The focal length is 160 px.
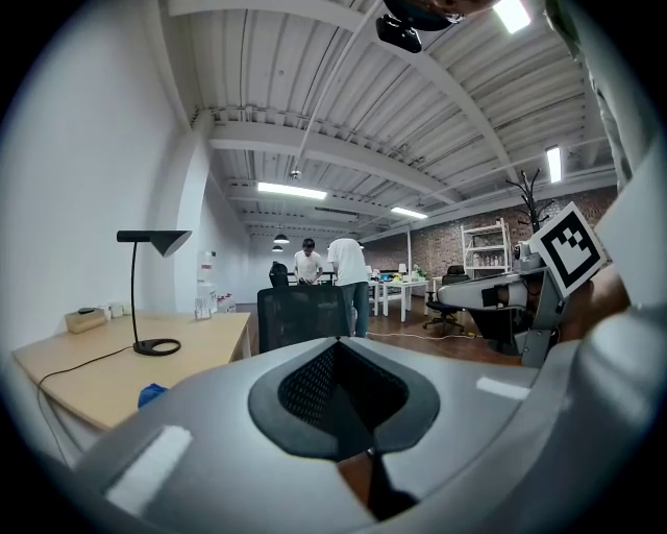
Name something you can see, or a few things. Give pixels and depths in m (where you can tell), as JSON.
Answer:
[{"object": "chair", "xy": [303, 318], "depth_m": 0.812}, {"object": "cloth", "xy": [152, 395]}]

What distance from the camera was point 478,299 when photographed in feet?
0.42

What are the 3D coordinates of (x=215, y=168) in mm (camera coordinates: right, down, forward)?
(-1977, -1552, 2021)

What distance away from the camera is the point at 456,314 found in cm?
278.9

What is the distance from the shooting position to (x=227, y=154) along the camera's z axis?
2.04 metres

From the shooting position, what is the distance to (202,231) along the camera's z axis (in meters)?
2.08

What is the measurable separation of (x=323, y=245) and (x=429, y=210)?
3.66 m

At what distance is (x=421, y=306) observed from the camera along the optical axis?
376.3 cm

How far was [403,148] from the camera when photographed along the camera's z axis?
212.4 cm

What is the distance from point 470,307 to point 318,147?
2.36 metres

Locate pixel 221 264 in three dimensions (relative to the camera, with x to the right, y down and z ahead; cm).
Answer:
(-246.8, 6.1, 302.3)

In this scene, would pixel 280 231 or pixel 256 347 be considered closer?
pixel 256 347

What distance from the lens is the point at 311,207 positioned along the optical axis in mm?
4175

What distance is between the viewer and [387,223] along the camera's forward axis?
5.57m

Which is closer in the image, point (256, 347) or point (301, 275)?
point (256, 347)

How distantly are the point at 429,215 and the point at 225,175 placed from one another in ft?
17.41

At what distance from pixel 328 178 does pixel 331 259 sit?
2.08 meters

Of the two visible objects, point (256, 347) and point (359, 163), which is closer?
point (256, 347)
